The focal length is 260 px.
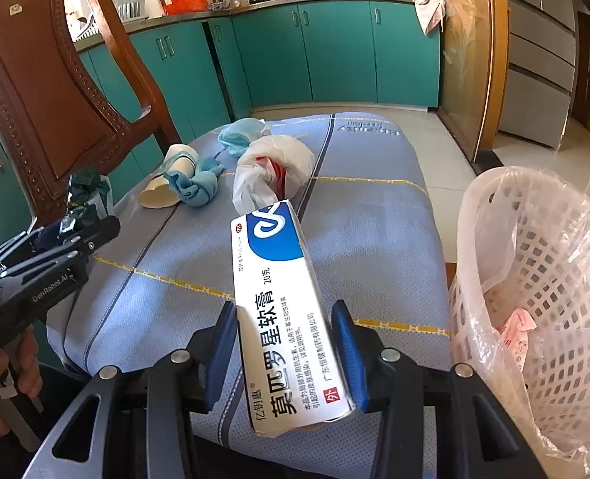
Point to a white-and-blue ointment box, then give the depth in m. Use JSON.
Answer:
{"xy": [282, 297], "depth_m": 0.113}

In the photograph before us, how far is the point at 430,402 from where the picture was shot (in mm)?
63

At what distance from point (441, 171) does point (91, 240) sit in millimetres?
1180

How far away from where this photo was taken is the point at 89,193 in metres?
0.160

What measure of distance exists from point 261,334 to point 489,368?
4.21 inches

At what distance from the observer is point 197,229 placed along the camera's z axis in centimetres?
25.4

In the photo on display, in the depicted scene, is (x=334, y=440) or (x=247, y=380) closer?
(x=247, y=380)

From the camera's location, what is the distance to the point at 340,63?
4.176 feet

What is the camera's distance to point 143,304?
0.654ft

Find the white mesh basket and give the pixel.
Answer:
(548, 273)

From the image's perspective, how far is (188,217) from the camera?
0.271 metres

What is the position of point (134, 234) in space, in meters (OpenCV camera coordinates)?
(-0.199, -0.007, 0.272)

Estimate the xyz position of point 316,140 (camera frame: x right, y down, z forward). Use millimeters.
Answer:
(30, -138, 338)

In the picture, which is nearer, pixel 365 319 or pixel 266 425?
pixel 266 425

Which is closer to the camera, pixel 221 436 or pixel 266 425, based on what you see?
pixel 266 425

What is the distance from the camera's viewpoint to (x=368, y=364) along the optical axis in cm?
7.2

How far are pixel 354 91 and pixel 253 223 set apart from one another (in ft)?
5.281

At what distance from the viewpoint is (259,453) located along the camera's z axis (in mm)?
113

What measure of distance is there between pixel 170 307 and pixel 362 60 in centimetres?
162.4
